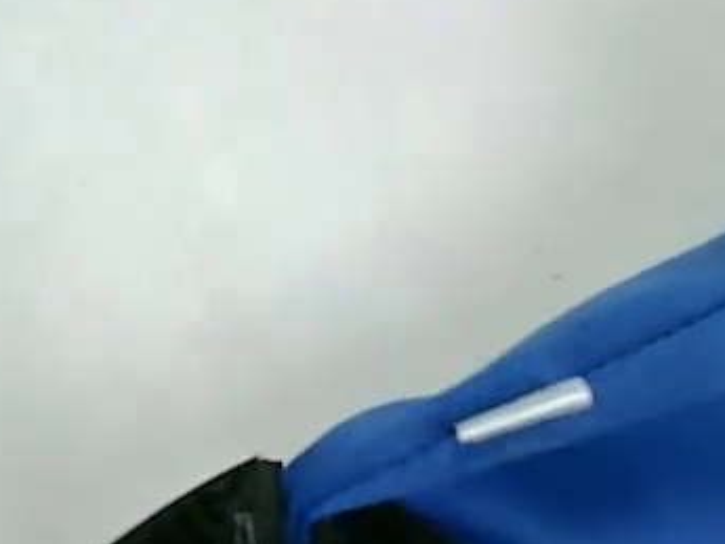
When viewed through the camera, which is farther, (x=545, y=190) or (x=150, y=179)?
(x=150, y=179)

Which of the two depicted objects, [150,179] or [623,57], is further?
[150,179]

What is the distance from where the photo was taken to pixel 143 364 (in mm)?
301

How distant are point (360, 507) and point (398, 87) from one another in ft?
0.608

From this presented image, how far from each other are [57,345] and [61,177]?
0.059 metres

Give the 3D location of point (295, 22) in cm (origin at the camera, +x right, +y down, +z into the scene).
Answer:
(-2.1, -7.8, 30.7)

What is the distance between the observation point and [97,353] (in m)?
0.308

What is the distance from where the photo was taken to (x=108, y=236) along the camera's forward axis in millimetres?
317

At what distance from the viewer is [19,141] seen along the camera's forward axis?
34.0cm

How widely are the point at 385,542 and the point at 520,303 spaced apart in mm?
152

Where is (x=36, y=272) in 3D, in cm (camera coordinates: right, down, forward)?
(-11.2, 0.0, 32.6)

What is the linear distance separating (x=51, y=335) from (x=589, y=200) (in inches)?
7.10

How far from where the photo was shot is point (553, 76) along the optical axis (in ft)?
0.887

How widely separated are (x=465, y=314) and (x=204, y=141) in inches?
4.18

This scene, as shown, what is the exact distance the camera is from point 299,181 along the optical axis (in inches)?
11.57

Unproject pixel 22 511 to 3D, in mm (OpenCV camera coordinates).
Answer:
(-113, 79, 306)

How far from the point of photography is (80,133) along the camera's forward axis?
0.331 meters

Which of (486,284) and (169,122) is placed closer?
(486,284)

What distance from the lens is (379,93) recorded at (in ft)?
0.952

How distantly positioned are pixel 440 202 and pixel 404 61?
0.046 m

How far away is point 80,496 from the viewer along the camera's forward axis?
0.977 ft
